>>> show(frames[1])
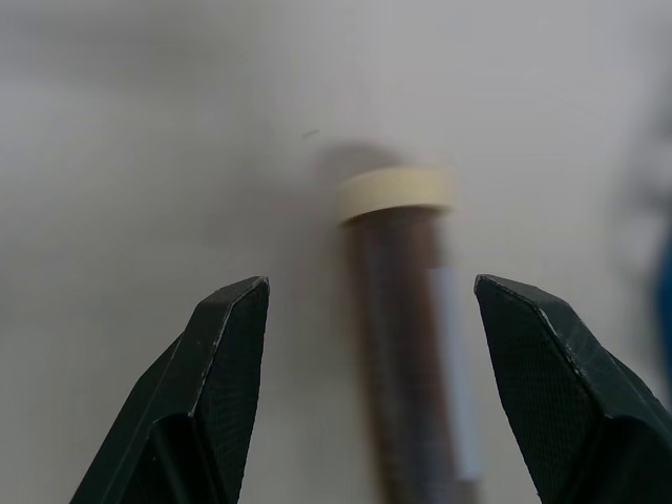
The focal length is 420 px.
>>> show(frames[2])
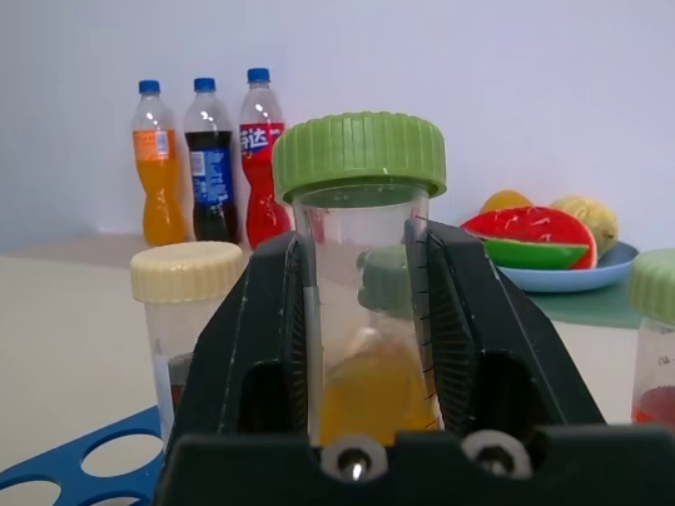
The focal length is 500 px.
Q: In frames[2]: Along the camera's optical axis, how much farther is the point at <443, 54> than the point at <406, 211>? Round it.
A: 20 inches
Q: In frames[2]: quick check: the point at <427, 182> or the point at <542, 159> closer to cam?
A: The point at <427, 182>
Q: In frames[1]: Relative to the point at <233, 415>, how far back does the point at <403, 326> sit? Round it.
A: 2 inches
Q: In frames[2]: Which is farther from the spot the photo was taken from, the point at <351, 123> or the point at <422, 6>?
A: The point at <422, 6>
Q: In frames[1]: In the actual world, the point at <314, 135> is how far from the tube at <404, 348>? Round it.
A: 3 inches
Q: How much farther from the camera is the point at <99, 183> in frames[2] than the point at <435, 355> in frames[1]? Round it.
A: 28 inches
